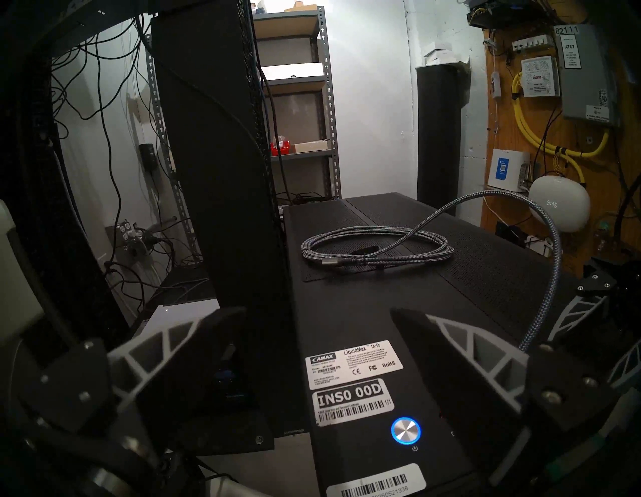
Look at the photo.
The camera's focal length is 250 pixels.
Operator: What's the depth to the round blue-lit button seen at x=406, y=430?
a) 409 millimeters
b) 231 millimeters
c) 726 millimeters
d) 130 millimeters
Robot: d
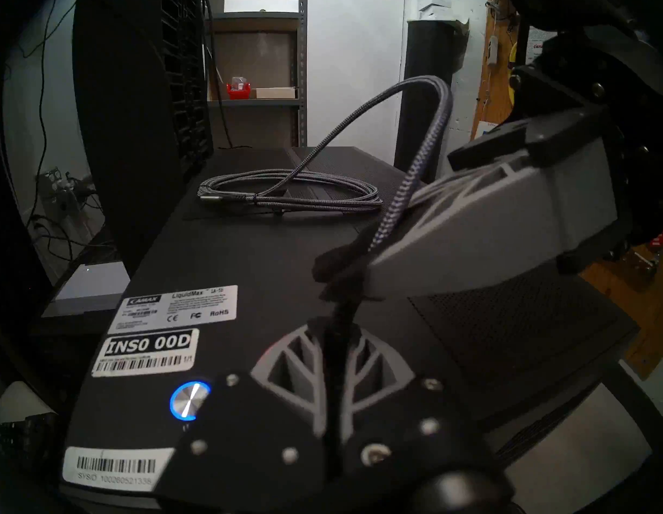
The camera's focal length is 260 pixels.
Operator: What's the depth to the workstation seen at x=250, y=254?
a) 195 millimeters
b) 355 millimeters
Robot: a
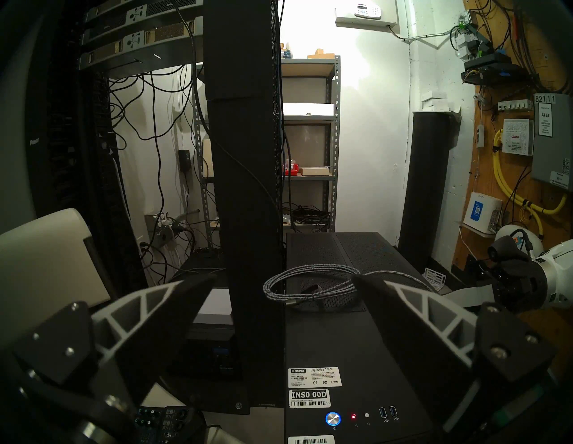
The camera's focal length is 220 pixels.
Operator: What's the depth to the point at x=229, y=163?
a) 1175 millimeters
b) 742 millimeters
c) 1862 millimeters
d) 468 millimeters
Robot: d
